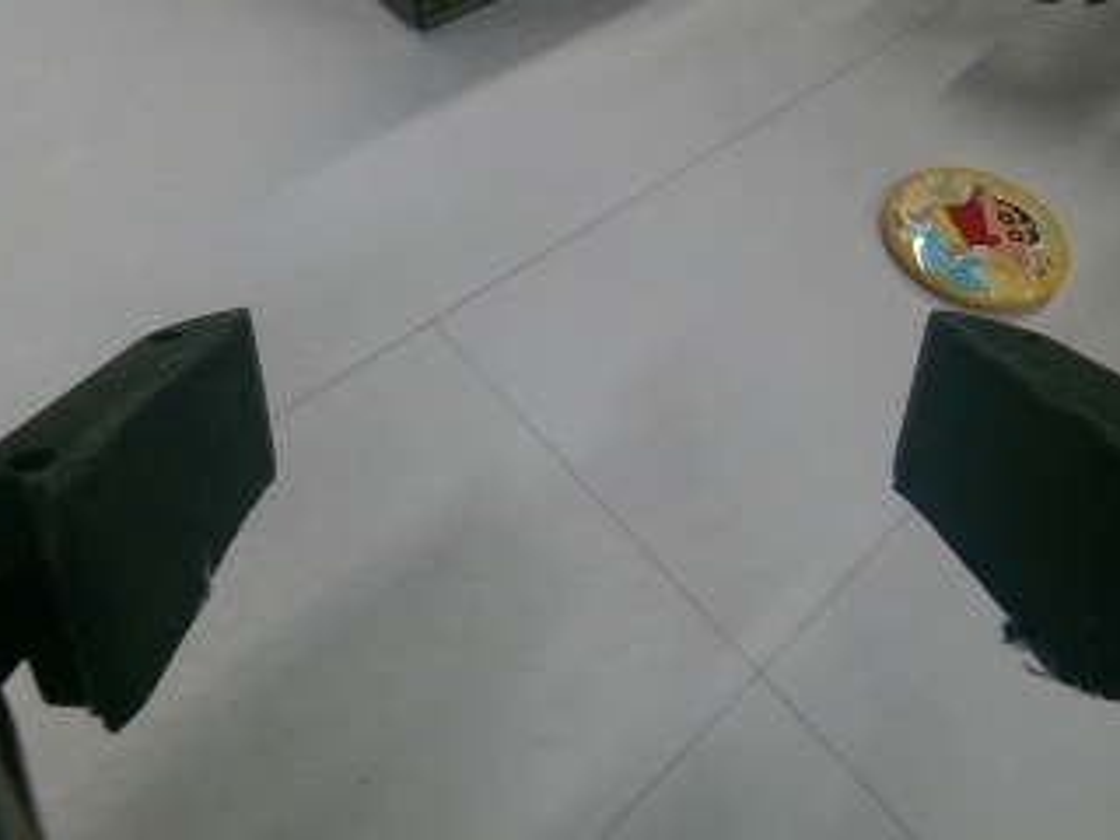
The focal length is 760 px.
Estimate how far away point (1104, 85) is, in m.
0.224
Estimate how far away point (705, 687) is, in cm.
12.9
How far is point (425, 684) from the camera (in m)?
0.125
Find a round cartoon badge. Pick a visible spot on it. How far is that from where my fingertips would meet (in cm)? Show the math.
Where the fingertips would meet: at (565, 387), depth ≈ 10.8 cm
Round cartoon badge: at (978, 239), depth ≈ 17.8 cm
Ahead = object depth - fingertip depth = 17.8 - 10.8 = 7.0 cm
Right of the fingertips ≈ 10.1 cm
Down from the fingertips ≈ -3.8 cm
Total distance = √(ahead² + right² + down²) = √(7.0² + 10.1² + (-3.8)²) = 12.9 cm
